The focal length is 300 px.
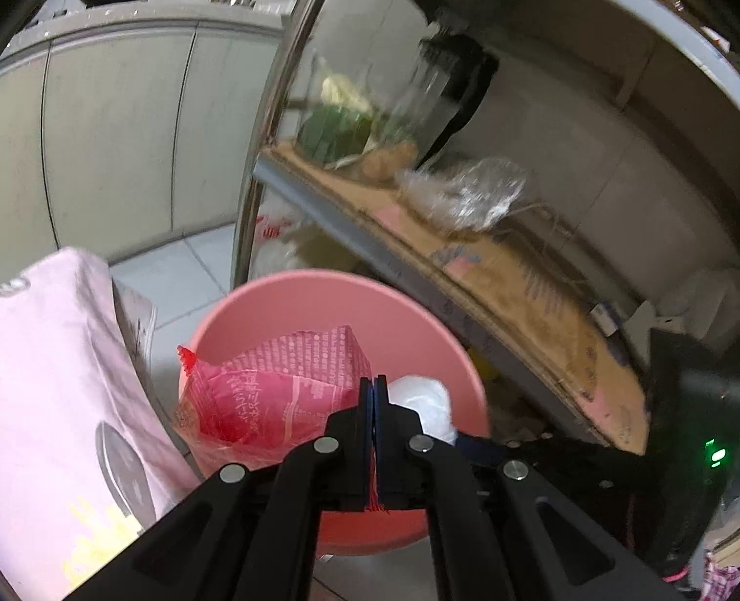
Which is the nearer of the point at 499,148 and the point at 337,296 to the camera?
the point at 337,296

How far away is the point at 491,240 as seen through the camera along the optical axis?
15.27 inches

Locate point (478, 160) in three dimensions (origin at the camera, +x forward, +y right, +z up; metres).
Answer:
(0.319, 0.129, 0.169)

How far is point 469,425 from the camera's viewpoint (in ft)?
0.70

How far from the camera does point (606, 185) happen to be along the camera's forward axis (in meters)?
0.42

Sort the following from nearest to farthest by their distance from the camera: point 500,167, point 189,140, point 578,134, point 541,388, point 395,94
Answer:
point 541,388
point 500,167
point 395,94
point 578,134
point 189,140

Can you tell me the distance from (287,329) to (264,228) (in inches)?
21.61

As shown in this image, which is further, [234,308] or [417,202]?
[417,202]

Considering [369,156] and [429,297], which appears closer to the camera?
[429,297]

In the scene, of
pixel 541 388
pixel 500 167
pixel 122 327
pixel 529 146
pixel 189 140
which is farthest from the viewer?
pixel 189 140

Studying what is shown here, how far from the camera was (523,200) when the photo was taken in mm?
310

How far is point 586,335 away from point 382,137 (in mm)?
371

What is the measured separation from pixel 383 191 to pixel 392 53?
504 mm

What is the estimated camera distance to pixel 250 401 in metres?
0.13

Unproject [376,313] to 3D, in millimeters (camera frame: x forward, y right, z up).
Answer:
(278, 6, -12)

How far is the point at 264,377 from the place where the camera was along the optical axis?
130 millimetres

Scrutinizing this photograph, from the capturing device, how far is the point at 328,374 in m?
0.13

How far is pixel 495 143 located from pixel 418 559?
894 millimetres

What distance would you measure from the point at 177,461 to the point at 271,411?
80 millimetres

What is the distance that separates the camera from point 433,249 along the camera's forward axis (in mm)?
307

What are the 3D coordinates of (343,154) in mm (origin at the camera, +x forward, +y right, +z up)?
(352, -34, 186)

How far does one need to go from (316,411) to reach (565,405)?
0.826 ft

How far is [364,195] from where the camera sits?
34.7cm
